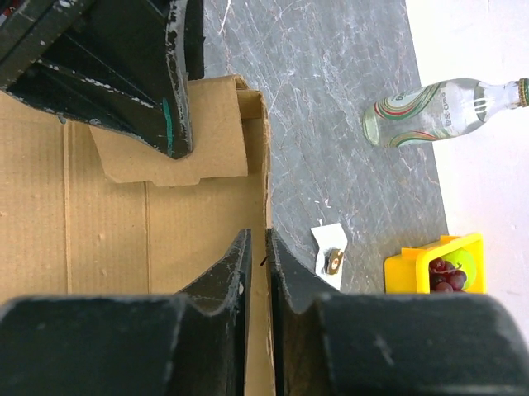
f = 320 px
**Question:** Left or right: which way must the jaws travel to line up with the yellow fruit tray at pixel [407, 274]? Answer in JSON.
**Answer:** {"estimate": "right"}

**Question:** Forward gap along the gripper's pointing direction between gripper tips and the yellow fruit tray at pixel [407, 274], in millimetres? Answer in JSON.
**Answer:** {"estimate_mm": 103}

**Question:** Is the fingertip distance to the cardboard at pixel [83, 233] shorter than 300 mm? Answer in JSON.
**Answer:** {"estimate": true}

